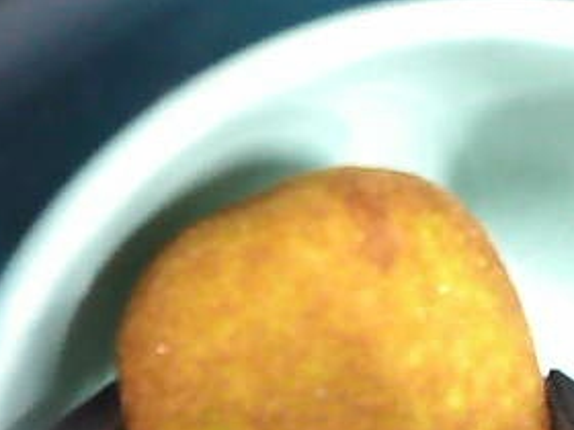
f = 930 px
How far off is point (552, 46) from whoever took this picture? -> About 10.8 cm from the camera.
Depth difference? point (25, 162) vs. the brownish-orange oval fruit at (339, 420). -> 6.3 cm behind.
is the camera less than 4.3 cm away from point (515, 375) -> no
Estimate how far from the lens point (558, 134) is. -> It's about 13.1 cm away.
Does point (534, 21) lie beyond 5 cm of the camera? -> yes
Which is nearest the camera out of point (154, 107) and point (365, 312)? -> Point (365, 312).
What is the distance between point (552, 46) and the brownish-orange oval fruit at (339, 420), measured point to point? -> It comes to 5.0 cm.
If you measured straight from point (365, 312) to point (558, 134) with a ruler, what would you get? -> About 4.8 cm apart.
